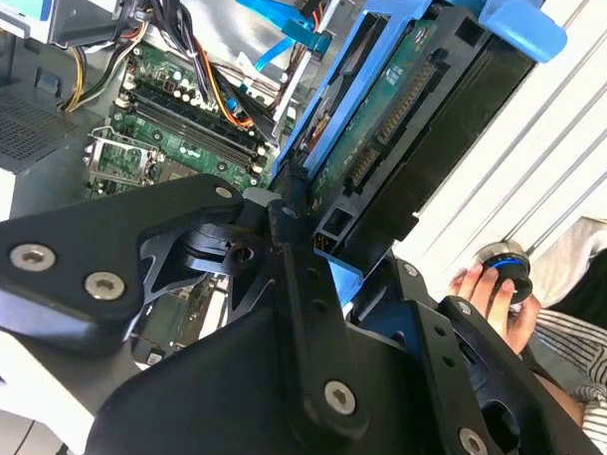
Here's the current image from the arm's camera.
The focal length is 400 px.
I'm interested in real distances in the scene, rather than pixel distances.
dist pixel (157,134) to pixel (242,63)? 13.7 cm
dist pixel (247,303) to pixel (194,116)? 33.4 cm
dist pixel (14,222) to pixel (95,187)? 43.1 cm
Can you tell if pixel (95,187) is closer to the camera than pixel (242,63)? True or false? false
